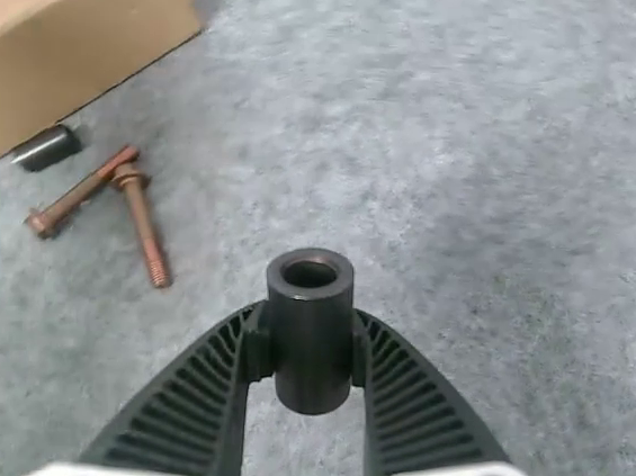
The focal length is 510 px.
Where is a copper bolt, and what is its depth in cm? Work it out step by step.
Pixel: (43, 222)
Edge pixels: (32, 230), (126, 145)
Apparent size = sqrt((126 - 32)**2 + (230 - 145)**2) = 127 px
Actual size ~ 6.9 cm
Distance from the camera = focal length * actual size / apparent size = 510 * 6.9 / 127 = 27.7 cm
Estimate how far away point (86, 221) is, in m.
0.295
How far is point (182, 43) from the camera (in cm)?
33.6
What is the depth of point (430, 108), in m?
0.289
